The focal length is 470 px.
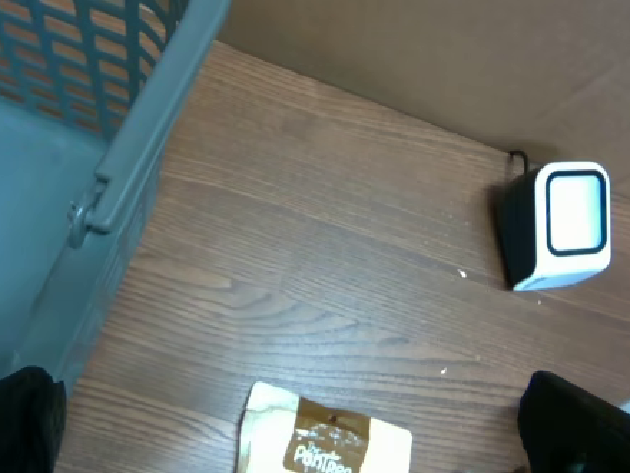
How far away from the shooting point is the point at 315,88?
0.537 metres

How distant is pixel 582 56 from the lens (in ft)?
1.431

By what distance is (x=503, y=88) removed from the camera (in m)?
0.494

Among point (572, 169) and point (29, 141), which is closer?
point (29, 141)

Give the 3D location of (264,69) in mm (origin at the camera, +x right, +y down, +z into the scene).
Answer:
(-59, -191, 527)

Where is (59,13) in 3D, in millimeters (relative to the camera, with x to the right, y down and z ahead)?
(-165, -143, 284)

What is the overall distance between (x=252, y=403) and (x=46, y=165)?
0.289 meters

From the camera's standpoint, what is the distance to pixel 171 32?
262mm

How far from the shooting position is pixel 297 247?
475 mm

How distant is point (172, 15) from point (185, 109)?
237 millimetres

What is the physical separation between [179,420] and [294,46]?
396mm

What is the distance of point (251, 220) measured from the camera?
1.541 ft

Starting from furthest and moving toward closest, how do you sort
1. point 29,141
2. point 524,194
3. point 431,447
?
point 524,194, point 431,447, point 29,141

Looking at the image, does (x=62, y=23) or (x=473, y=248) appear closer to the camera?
(x=62, y=23)

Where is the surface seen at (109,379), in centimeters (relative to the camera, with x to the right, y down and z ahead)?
(-17.9, 12.4, 39.3)

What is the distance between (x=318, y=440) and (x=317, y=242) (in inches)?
7.34

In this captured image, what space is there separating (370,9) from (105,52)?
0.836 feet

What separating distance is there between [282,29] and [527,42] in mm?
239

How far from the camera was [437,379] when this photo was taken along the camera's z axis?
47.3 cm

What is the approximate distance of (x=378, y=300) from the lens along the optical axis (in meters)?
0.481

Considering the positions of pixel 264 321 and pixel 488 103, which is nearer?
pixel 264 321

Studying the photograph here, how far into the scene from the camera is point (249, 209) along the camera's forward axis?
472 mm

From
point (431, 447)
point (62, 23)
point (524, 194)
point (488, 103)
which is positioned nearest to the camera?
point (62, 23)
